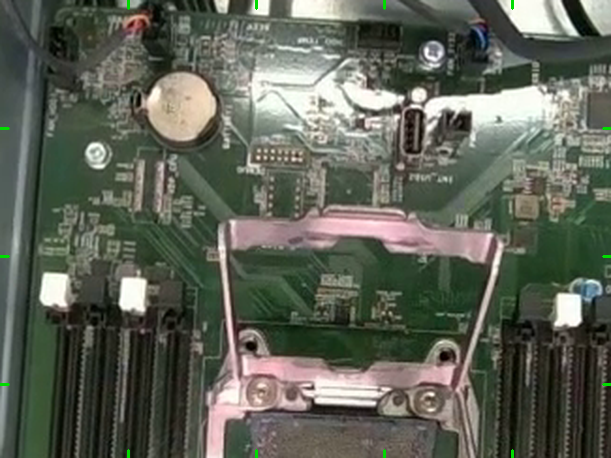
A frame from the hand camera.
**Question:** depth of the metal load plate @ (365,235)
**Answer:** 20.8 cm

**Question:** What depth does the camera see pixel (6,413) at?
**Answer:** 20.3 cm

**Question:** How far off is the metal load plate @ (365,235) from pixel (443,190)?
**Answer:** 2.8 cm

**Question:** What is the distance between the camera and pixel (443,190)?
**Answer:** 21.7 cm

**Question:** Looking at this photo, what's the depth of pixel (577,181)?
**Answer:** 21.6 cm

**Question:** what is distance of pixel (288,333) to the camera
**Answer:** 21.2 cm

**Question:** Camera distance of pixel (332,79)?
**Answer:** 22.2 cm

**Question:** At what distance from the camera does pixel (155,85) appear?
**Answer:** 21.7 cm

